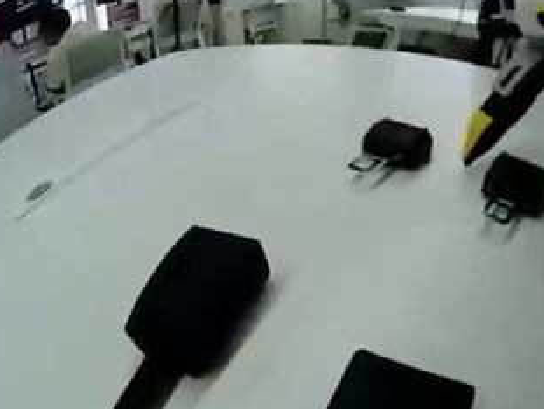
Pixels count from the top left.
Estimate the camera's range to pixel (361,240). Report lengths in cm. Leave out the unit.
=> 21.8
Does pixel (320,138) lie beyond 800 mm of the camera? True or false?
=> False
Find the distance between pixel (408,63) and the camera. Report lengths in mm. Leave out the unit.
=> 590
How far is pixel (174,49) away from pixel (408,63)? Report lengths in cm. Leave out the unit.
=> 230.3
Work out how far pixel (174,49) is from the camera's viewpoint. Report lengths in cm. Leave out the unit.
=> 248.2
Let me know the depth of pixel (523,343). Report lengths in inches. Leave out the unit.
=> 5.4
